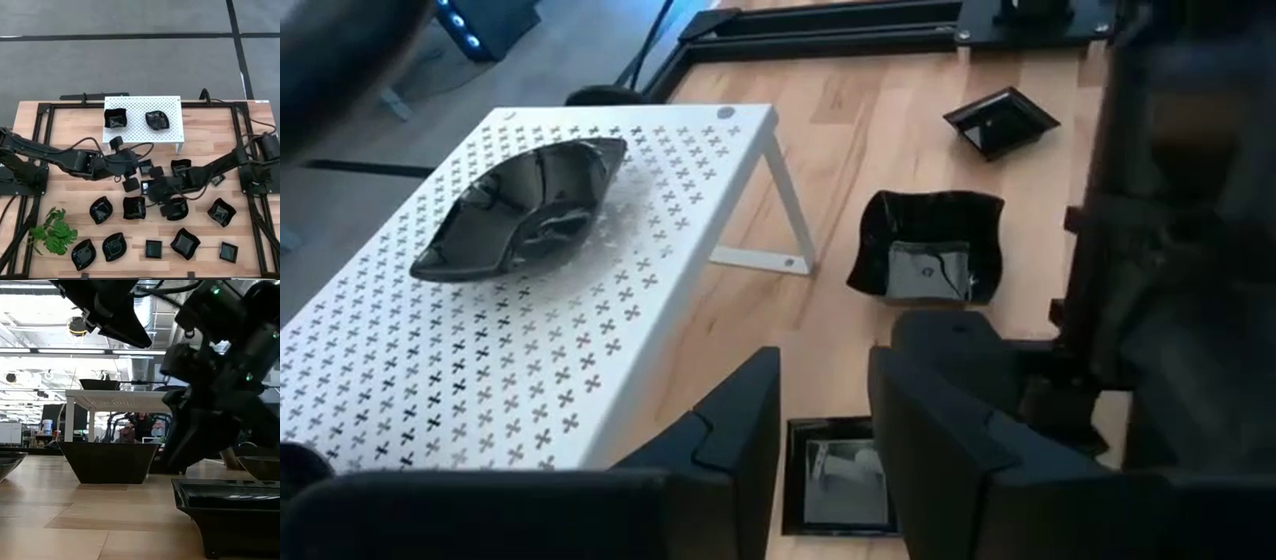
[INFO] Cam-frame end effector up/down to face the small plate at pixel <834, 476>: Down.
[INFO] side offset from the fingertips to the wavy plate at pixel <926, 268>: Right 9 centimeters.
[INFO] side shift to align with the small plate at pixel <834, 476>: Right 2 centimeters.
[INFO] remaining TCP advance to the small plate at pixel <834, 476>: 13 centimeters.
